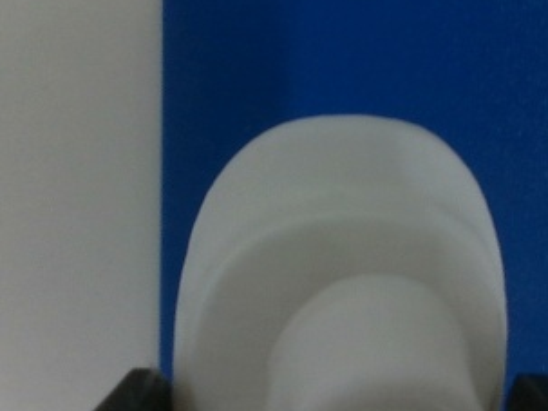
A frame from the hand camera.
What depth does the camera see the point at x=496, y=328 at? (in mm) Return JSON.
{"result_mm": 166}
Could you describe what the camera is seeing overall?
A smooth, pale object with a rounded top fills much of the lower part of the view, with another rounded shape in front of its lower middle. Behind it is a deep blue area, with a plain pale strip down the left side. Small dark shapes show at the two bottom corners, and the picture is rather blurry.
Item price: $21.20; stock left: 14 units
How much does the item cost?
The item costs $21.20.
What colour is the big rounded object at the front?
White or pale grey
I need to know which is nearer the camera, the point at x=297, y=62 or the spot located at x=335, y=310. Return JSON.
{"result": "spot located at x=335, y=310"}
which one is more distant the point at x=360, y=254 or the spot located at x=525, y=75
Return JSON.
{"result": "spot located at x=525, y=75"}
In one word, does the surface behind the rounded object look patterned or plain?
Plain
